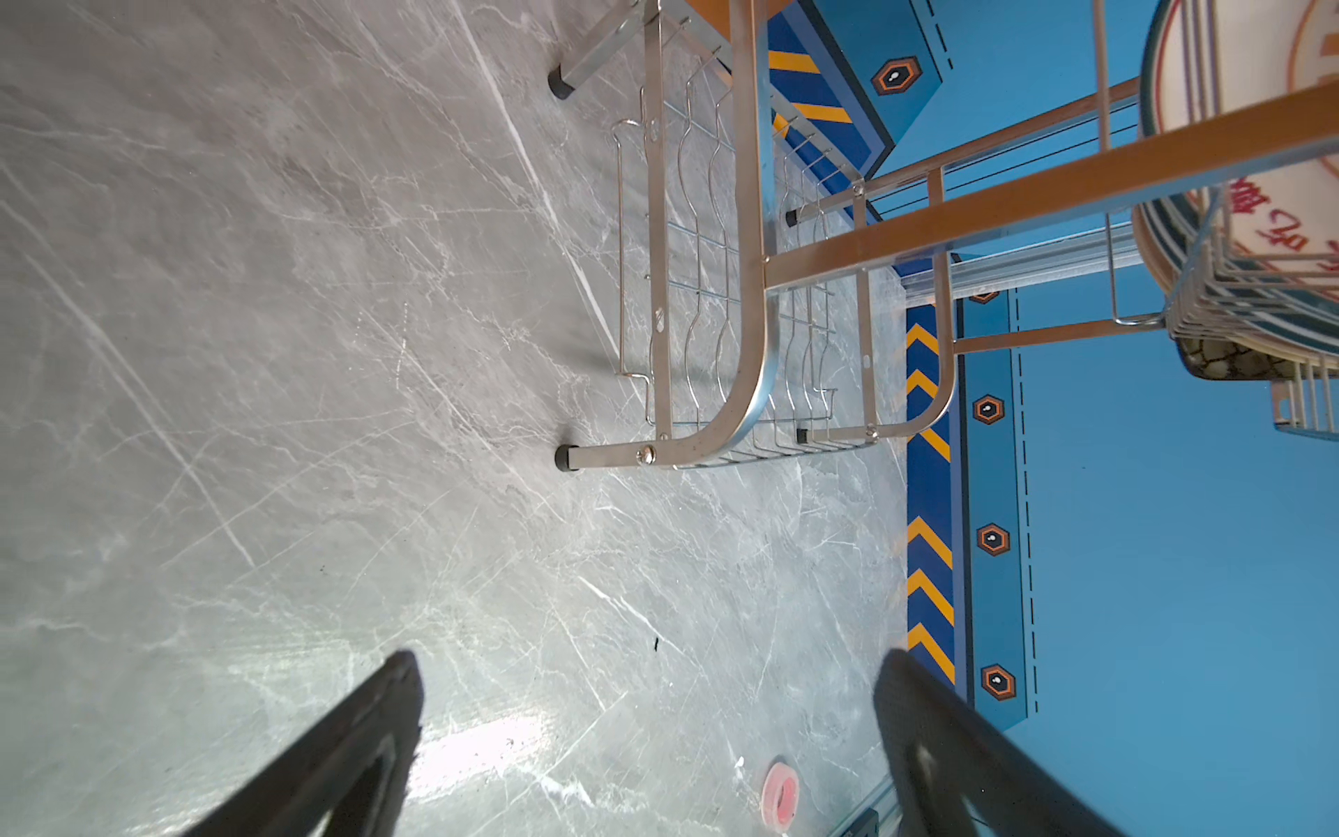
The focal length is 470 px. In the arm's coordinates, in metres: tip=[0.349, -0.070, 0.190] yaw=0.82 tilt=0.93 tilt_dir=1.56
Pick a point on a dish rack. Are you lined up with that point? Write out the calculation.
Dish rack: at (760, 291)
Where the gripper would land if it went straight down: (375, 560)
Gap right in the image ≈ 0.092 m
Gap up in the image ≈ 0.106 m
Image right, in the arm's axes = (cos(yaw), sin(yaw)) = (cos(0.82), sin(0.82)) = (0.682, 0.731)
Image up, in the arm's axes = (-sin(yaw), cos(yaw)) = (-0.731, 0.682)
Move = gap right · image right + gap up · image up = 0.092 · (0.682, 0.731) + 0.106 · (-0.731, 0.682) = (-0.015, 0.140) m
Target = tip + move = (0.349, -0.070) + (-0.015, 0.140) = (0.334, 0.070) m
Length of the move = √((-0.015)² + 0.140²) = 0.141 m
Lined up (within 0.02 m)? 0.141 ≥ 0.02, so no
